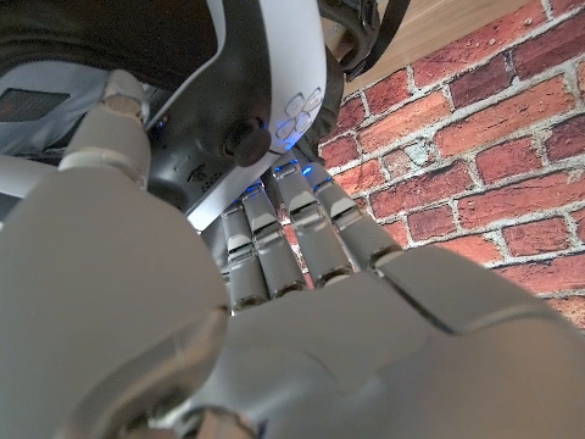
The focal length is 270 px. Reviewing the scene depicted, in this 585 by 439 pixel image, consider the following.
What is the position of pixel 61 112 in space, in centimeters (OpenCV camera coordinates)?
(-22.9, -9.7, 24.1)

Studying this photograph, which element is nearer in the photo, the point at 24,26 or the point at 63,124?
the point at 24,26

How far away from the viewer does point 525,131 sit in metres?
0.540

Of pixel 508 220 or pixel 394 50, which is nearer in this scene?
pixel 394 50

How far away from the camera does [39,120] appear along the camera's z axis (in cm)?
23.4

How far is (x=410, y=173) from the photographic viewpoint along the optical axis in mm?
630

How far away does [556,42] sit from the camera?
1.672ft

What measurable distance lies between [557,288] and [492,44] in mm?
413

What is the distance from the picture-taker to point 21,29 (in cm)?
11.8

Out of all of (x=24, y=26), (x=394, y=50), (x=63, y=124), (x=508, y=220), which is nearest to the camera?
(x=24, y=26)

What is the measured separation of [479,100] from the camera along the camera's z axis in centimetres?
56.2

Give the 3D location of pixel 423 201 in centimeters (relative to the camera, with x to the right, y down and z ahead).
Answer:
(27.4, -3.4, 62.8)

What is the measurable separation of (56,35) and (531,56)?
67.1 cm

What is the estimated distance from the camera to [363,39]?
1.128 ft

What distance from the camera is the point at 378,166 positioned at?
653 mm

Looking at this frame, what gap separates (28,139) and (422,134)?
0.659 m

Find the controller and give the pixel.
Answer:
(250, 110)

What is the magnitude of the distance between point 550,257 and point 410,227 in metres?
0.222
